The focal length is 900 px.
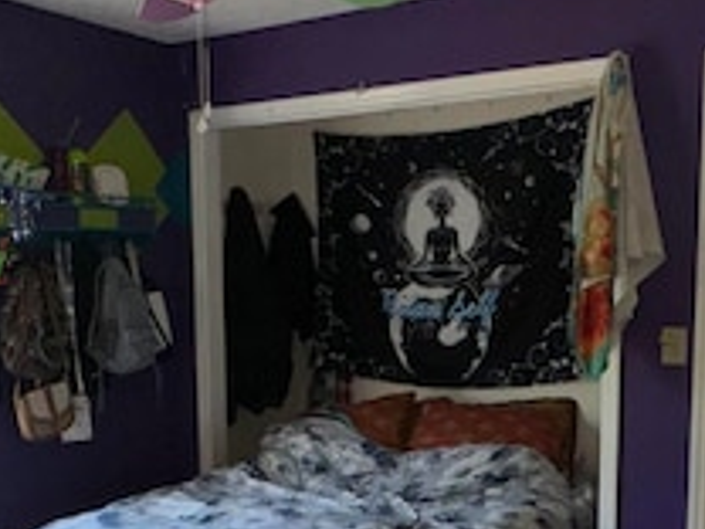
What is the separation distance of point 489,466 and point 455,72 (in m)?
1.41

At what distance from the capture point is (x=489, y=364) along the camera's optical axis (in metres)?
3.71

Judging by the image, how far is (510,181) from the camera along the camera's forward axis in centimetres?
366

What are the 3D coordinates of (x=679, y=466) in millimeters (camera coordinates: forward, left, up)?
(2904, -1074, -671)

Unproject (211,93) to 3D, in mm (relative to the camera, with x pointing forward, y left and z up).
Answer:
(3878, 593, 701)

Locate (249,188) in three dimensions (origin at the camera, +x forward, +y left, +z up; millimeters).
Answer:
(4377, 497, 347)

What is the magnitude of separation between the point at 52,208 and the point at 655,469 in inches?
89.4

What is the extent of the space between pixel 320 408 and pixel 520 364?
3.19 feet

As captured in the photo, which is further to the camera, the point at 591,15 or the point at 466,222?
the point at 466,222

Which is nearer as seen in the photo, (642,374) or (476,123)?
(642,374)

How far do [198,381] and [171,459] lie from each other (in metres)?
0.37

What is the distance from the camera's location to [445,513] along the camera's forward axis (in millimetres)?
2907

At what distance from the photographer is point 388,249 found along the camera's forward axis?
3966 mm

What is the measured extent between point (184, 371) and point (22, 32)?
151 cm

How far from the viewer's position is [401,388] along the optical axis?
13.3ft

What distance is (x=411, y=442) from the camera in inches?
142

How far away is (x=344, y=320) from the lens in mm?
4081

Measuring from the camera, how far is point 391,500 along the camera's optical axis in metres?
3.14

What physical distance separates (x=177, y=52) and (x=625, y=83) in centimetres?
194

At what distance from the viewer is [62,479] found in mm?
3431
